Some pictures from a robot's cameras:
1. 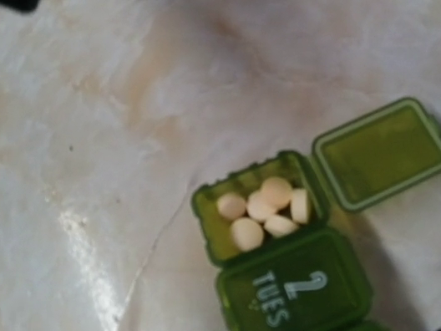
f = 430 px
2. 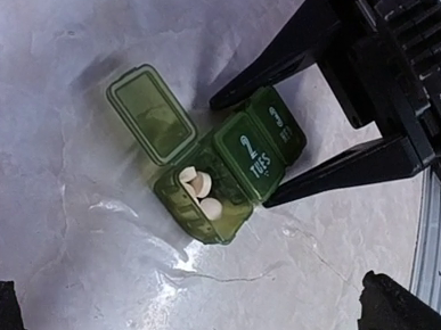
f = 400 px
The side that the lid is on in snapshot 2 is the left.
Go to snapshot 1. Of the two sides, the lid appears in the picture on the right.
